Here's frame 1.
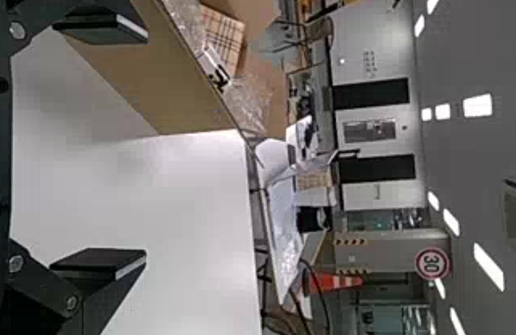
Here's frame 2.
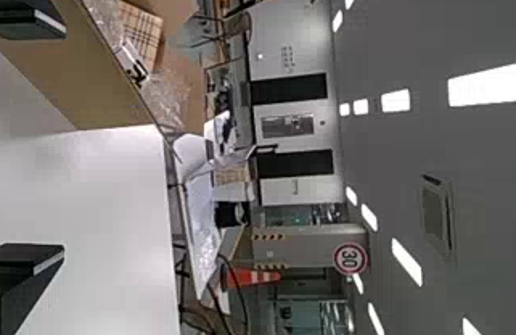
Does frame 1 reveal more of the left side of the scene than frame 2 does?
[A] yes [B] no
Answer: [A]
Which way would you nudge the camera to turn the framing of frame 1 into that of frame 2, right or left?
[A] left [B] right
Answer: [B]
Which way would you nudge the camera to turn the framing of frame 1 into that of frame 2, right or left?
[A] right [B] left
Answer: [A]
